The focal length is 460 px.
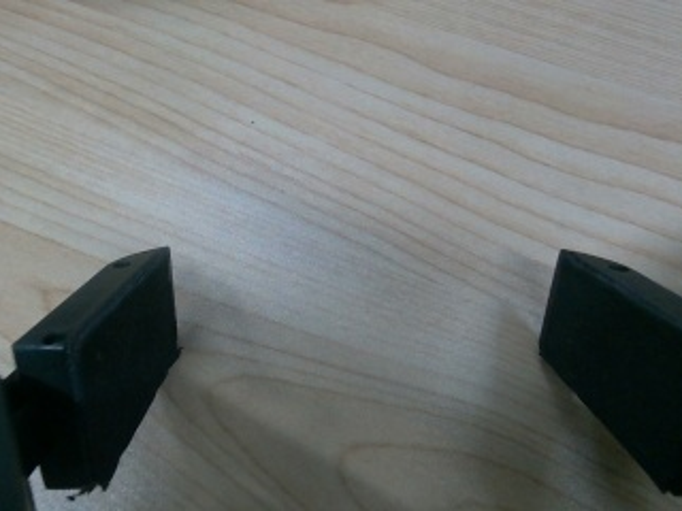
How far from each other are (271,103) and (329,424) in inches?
3.54

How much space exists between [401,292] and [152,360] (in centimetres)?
5.6

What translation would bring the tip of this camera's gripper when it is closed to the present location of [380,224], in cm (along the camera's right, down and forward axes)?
(0.8, -1.4, 0.3)

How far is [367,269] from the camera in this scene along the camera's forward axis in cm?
11.0

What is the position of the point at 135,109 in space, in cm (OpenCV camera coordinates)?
(-6.0, -4.2, 13.0)

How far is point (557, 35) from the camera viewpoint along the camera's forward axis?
0.501 feet

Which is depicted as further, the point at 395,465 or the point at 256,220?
the point at 256,220

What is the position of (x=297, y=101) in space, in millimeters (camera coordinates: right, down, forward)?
(-13, -45, 135)

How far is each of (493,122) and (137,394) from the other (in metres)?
0.12

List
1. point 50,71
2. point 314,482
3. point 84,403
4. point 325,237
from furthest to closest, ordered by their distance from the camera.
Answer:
point 50,71 → point 325,237 → point 314,482 → point 84,403

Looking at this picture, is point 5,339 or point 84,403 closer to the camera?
point 84,403

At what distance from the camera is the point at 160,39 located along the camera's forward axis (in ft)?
0.47

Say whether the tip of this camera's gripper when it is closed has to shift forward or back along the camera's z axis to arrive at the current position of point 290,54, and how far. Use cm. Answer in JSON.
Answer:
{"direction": "forward", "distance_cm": 3.1}

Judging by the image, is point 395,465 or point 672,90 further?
point 672,90

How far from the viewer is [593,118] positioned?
0.448 feet

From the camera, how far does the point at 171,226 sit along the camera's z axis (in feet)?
0.37

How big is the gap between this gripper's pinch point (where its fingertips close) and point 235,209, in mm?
34

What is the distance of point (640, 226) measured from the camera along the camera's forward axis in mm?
120

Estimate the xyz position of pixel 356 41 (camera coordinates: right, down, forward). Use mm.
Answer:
(5, -68, 148)

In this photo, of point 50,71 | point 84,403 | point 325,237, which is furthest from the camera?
point 50,71

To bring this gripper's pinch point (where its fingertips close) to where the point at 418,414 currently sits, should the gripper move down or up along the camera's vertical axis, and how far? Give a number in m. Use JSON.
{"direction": "down", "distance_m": 0.026}

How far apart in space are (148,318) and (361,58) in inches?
4.18

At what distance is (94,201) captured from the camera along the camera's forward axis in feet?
0.38

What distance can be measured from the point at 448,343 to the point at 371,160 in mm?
53

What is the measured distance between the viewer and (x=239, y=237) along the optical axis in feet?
0.37

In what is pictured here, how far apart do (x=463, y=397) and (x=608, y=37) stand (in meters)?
0.13

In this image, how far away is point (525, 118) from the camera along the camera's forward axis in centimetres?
13.5
